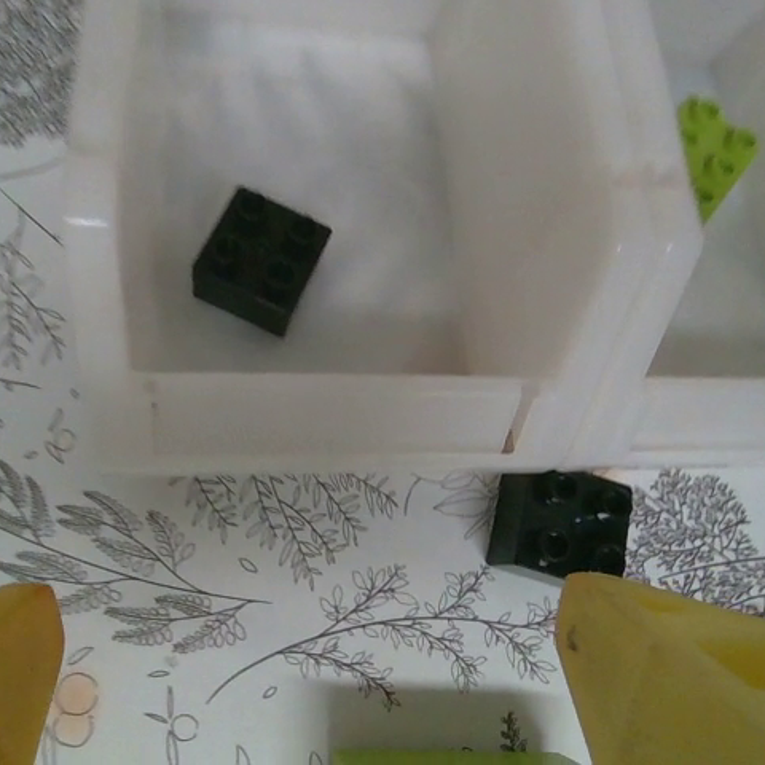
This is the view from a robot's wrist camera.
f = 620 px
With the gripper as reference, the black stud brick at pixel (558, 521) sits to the right.
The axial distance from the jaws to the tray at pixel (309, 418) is 62 millimetres.
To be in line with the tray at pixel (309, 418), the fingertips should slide 1 millimetre to the right.
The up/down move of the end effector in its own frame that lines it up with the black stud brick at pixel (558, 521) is 38 millimetres down.
